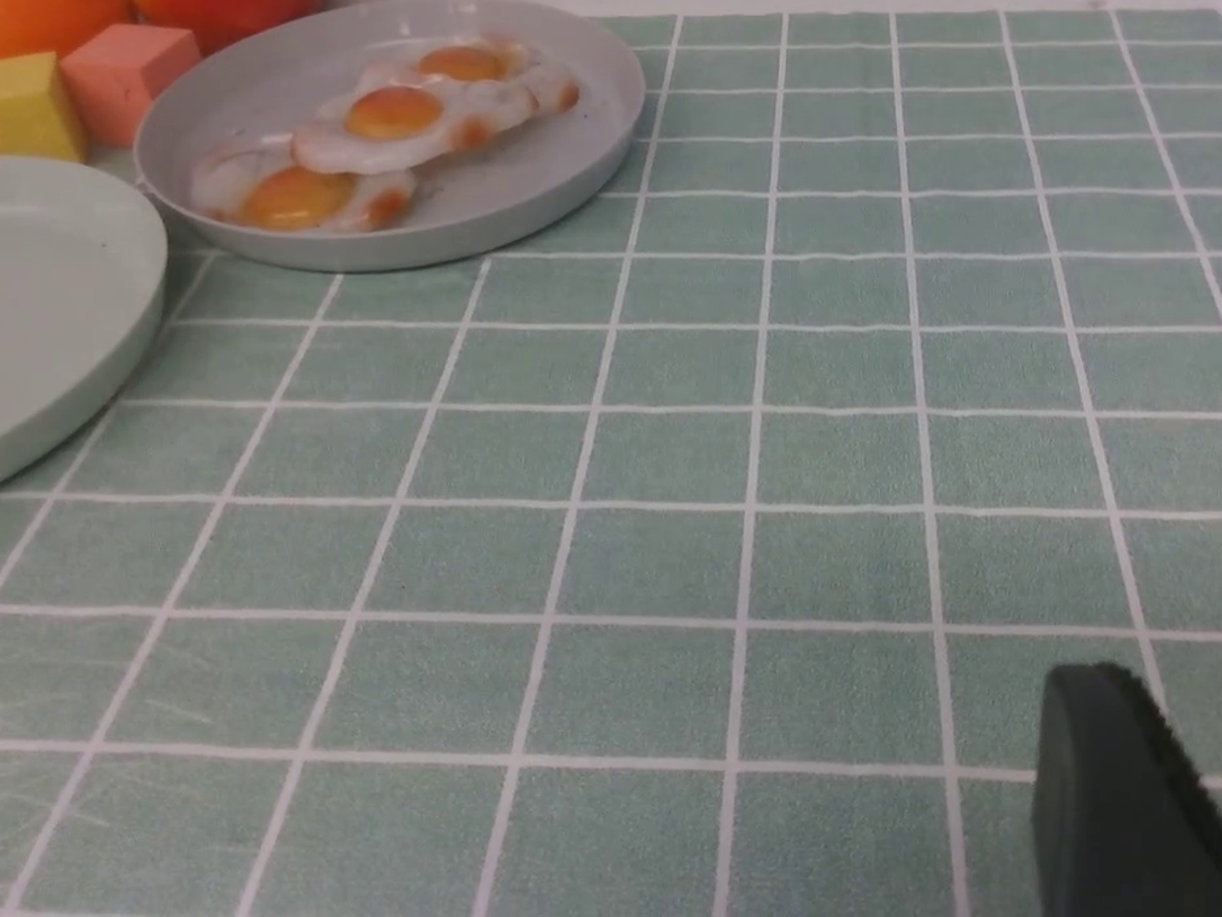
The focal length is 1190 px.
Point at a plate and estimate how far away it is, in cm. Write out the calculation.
Position in the image: (498, 191)
Edges: (139, 169), (643, 102)
Span in the image = sqrt((643 - 139)^2 + (169 - 102)^2) = 508 px
True span: about 18.3 cm
Distance from the camera = focal length * true span / span in the image = 1190 * 18.3 / 508 = 42.9 cm
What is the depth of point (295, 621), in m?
0.29
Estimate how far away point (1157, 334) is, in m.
0.36
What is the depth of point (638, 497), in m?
0.32
